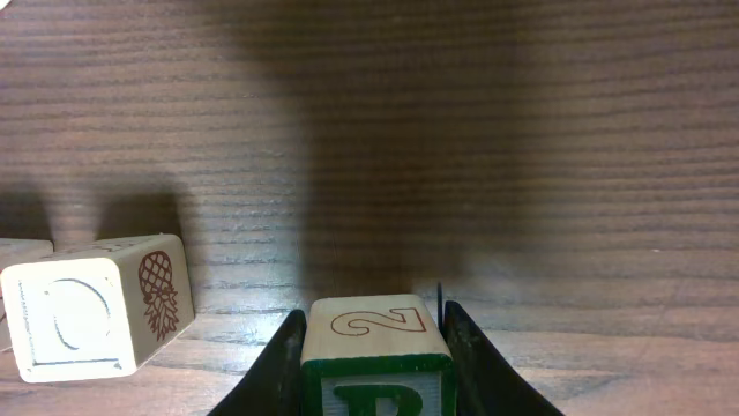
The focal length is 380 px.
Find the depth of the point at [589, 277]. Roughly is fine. approximately 4 in
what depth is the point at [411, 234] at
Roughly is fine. approximately 5 in
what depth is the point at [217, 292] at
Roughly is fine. approximately 5 in
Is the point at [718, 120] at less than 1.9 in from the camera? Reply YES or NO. NO
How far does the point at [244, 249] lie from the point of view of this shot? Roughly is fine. approximately 5 in
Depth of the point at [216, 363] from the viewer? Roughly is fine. approximately 5 in
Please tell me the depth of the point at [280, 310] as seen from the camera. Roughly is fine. approximately 5 in
